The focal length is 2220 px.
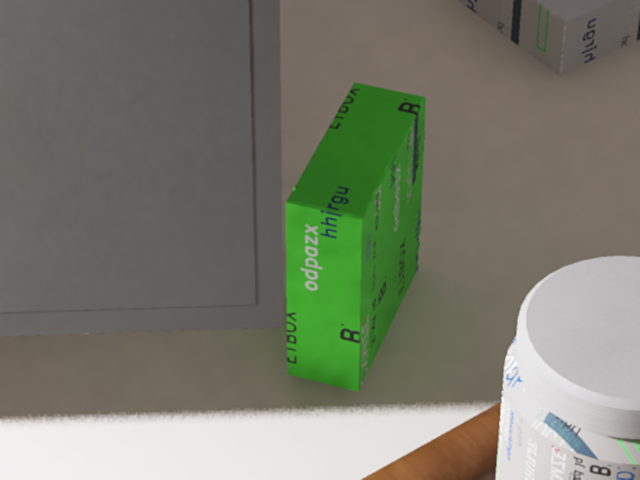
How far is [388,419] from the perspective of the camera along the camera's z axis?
80.2 centimetres

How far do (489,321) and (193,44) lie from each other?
0.234m

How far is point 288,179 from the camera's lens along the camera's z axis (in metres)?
0.906

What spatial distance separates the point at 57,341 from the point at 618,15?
0.966ft

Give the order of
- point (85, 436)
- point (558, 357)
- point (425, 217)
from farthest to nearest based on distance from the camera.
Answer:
point (425, 217) → point (85, 436) → point (558, 357)

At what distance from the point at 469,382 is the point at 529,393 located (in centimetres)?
19.4

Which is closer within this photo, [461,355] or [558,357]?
[558,357]

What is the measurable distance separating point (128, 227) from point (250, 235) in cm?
3.8

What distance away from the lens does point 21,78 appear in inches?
25.75

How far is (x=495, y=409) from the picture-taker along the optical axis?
77.1cm

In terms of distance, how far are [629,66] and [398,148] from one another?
213 mm

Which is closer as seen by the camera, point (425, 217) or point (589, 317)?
point (589, 317)

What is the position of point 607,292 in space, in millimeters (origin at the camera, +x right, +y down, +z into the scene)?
(82, 15, 631)

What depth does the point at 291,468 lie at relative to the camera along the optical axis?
78.3 cm

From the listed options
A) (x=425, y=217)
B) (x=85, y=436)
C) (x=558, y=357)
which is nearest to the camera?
(x=558, y=357)

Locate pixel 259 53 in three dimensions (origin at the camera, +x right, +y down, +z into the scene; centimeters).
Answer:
(-1.8, -5.5, 65.3)

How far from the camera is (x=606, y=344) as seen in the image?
0.615 metres

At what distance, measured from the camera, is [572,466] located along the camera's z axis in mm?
615

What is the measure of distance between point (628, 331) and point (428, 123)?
0.327 m

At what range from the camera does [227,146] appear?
2.213ft

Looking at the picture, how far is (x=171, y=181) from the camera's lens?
0.682m

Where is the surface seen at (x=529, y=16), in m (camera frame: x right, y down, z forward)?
(0.091, -0.097, 0.960)
